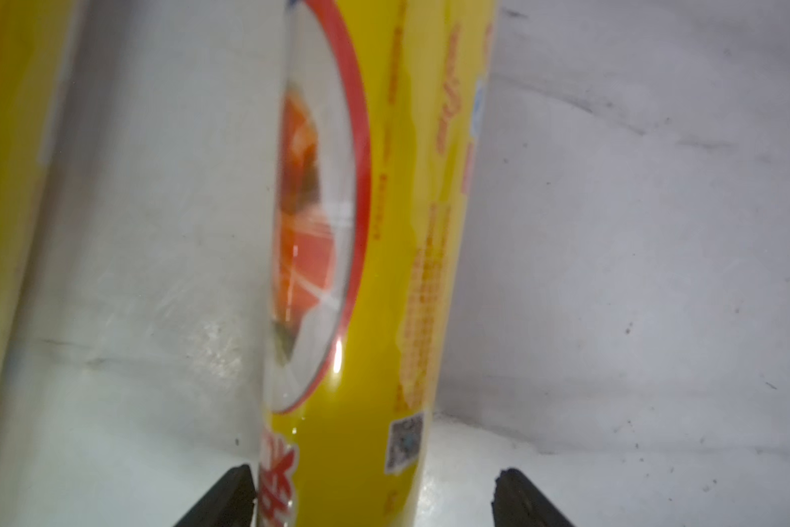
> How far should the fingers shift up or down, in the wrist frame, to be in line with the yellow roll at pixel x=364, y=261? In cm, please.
up: 6.6
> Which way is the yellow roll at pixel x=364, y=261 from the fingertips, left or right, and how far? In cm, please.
left: 0.3
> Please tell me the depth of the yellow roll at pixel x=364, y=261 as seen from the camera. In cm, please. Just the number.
6.0
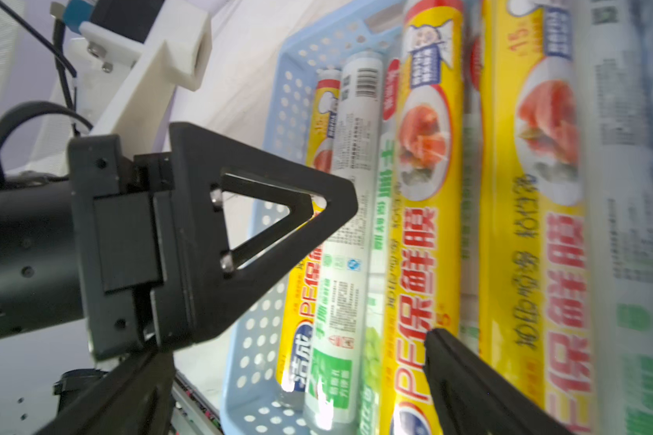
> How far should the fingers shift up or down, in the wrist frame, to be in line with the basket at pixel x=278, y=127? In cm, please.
up: 2.4
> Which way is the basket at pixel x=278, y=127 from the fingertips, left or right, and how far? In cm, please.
left: 2.1
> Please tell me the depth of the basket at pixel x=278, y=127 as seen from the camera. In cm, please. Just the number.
27.4
